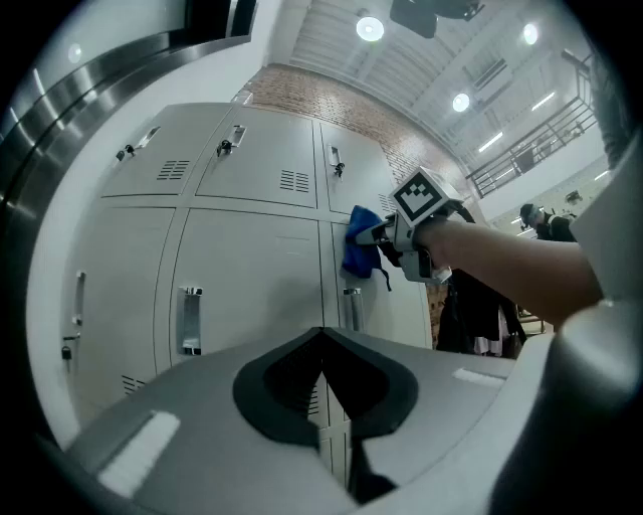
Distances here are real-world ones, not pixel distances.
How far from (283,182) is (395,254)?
0.933 feet

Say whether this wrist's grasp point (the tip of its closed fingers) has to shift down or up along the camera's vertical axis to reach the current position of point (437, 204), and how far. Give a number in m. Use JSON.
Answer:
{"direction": "up", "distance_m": 0.117}

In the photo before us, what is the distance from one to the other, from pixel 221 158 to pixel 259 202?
0.545 feet

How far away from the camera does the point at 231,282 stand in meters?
0.224

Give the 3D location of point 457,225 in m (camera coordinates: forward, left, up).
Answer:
(0.157, -0.176, 0.039)

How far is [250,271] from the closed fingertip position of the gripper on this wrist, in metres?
0.186

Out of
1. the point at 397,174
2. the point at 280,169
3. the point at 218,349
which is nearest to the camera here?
the point at 218,349

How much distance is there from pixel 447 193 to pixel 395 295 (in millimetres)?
255

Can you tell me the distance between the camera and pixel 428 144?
3094 millimetres

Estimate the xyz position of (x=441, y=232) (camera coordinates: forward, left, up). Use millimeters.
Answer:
(168, -157, 30)

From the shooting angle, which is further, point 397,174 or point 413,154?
point 413,154

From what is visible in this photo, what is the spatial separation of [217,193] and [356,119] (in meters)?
2.821

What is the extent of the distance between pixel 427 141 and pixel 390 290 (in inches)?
203.81

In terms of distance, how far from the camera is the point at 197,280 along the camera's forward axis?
204 mm

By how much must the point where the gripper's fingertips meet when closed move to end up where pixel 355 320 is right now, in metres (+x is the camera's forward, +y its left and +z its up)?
(0.171, -0.057, -0.073)

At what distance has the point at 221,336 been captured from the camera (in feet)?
0.633

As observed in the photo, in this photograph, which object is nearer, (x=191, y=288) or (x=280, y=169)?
(x=191, y=288)

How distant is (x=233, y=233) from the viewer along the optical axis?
0.815 ft

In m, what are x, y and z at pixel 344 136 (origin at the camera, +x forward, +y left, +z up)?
(0.500, -0.086, 0.468)

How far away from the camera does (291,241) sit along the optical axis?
0.285 metres

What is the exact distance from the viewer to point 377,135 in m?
2.010

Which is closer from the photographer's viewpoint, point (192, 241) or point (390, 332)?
point (192, 241)

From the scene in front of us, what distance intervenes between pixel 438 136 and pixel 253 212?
5.976m

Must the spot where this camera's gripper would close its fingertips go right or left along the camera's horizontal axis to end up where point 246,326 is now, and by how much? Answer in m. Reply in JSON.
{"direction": "left", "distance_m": 0.127}

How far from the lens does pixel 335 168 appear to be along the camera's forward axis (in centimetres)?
40.4

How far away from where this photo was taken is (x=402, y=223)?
0.201m

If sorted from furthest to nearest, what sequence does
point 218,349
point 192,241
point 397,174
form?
point 397,174, point 192,241, point 218,349
